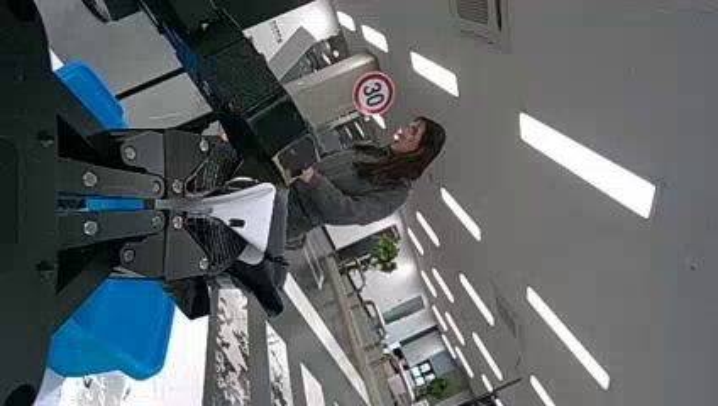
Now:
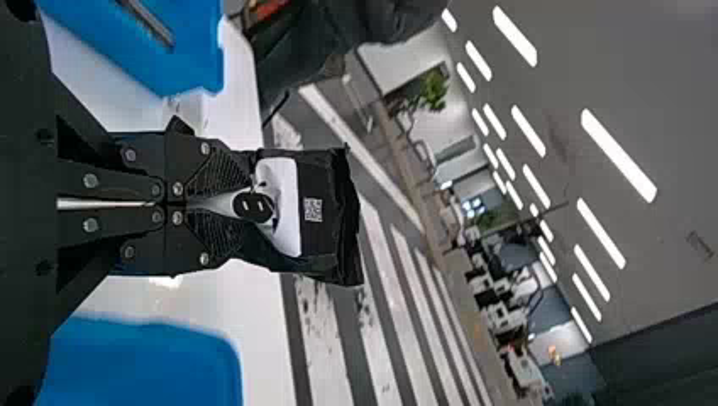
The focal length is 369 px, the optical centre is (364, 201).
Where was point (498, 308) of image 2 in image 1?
out of view
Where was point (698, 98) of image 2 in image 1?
[629, 291]
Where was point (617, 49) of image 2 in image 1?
[551, 237]
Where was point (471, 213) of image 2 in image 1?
[420, 381]
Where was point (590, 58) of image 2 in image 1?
[528, 240]
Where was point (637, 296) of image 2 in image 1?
out of view
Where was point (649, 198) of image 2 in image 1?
[604, 385]
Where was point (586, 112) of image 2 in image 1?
[530, 289]
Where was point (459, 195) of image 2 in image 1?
[408, 359]
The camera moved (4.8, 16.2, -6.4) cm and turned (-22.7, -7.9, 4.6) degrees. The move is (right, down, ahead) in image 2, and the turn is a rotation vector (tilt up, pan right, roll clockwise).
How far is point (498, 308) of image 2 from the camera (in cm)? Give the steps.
In image 1: out of view, so can't triangulate
Depth: about 698.0 cm
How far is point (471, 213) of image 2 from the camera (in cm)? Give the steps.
In image 1: (420, 381)
Lens distortion: small
Corrected for the turn = (420, 381) rotated by (22.7, 7.9, -4.6) degrees = (473, 219)
Parallax in y = 219 - 213 = 6 px, too small to triangulate
Depth: about 720.0 cm
